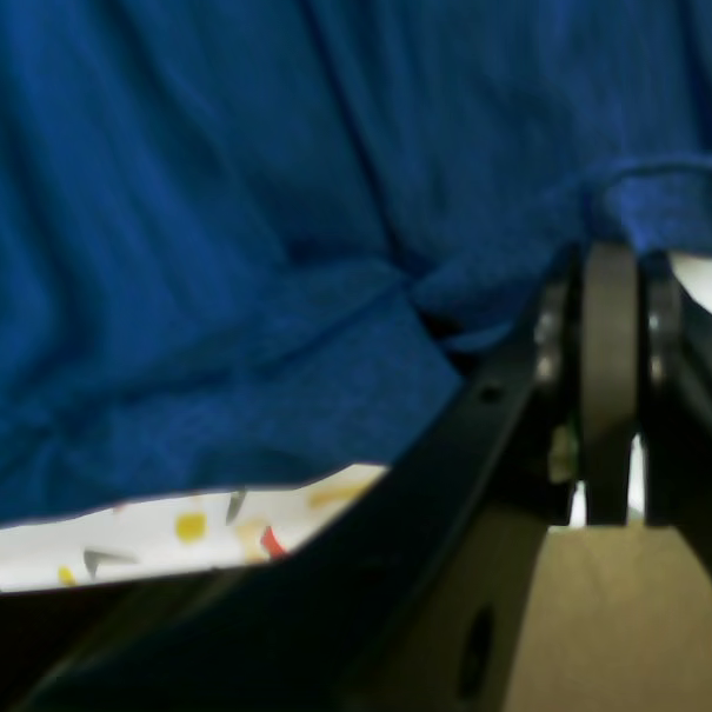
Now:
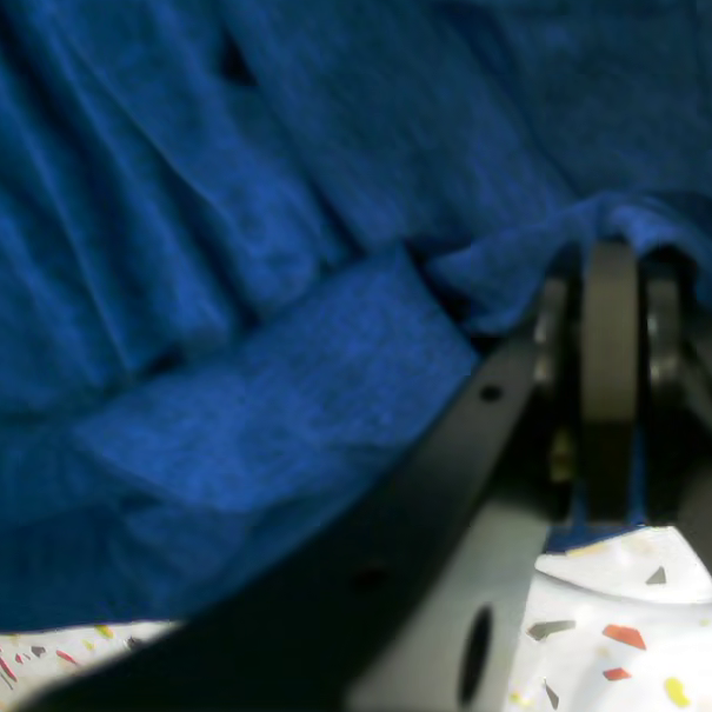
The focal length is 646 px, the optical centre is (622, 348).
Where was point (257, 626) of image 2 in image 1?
on the gripper
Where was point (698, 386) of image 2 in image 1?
on the gripper
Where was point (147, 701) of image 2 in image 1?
on the gripper
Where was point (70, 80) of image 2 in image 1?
out of view
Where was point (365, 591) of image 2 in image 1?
on the gripper
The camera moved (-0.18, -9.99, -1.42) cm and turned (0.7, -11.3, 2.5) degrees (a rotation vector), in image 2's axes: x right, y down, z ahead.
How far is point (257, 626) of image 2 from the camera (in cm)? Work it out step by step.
In image 1: it moves with the camera, so can't triangulate
Depth ≈ 5.2 cm
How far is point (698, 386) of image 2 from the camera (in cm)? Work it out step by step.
In image 1: it moves with the camera, so can't triangulate
Depth ≈ 8.8 cm
